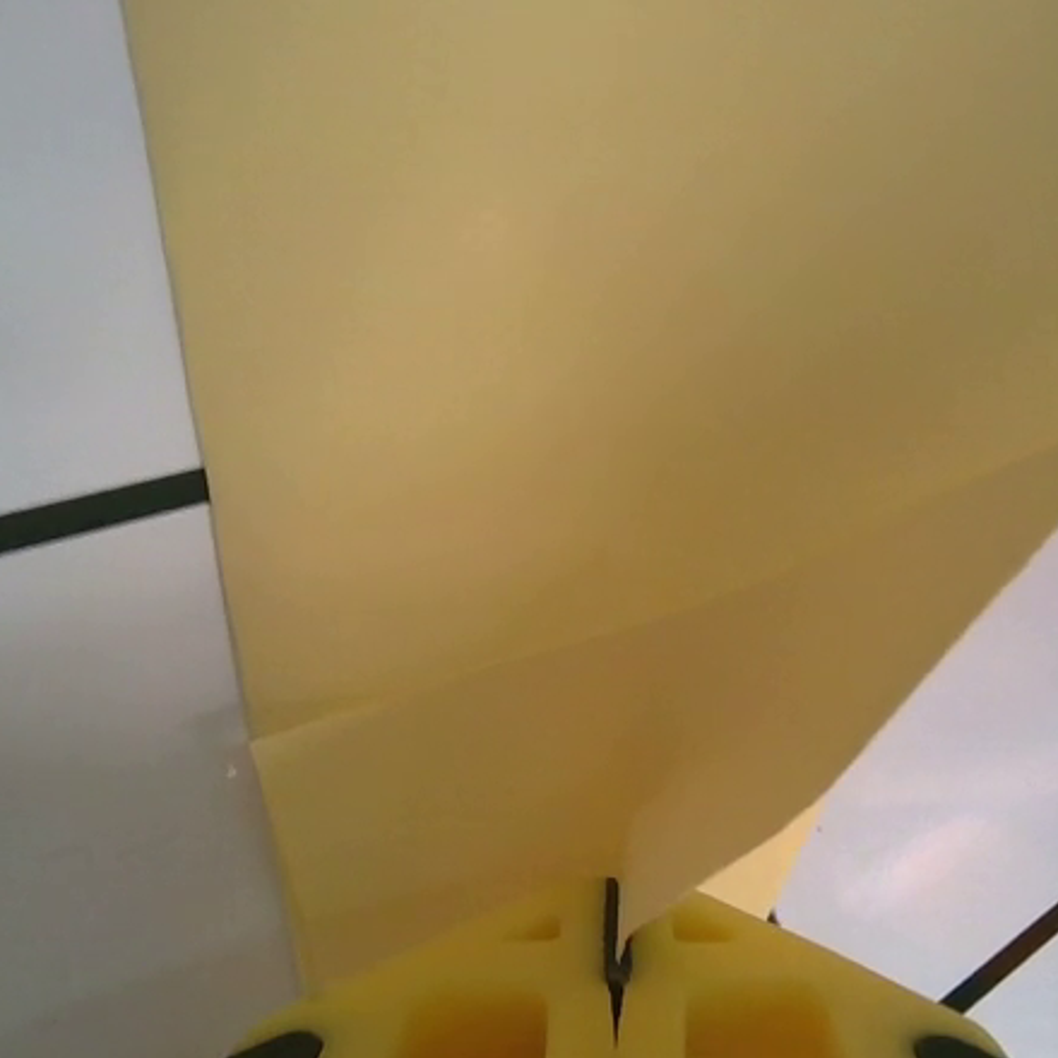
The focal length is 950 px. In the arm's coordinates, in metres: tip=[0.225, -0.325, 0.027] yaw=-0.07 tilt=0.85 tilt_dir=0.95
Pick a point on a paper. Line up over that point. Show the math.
Paper: pixel (657, 361)
Spot straight below the gripper: (525, 909)
Offset right in the image ≈ 0.020 m
Offset up in the image ≈ 0.075 m
Image right, in the arm's axes = (cos(yaw), sin(yaw)) = (cos(-0.07), sin(-0.07)) = (0.998, -0.070)
Image up, in the arm's axes = (-sin(yaw), cos(yaw)) = (0.070, 0.998)
Move = offset right · image right + offset up · image up = 0.020 · (0.998, -0.070) + 0.075 · (0.070, 0.998) = (0.025, 0.073) m
New position = tip + move = (0.225, -0.325) + (0.025, 0.073) = (0.250, -0.252) m
Distance to move = √(0.025² + 0.073²) = 0.077 m
Lined up to begin with (within 0.02 m)? 0.077 ≥ 0.02, so no
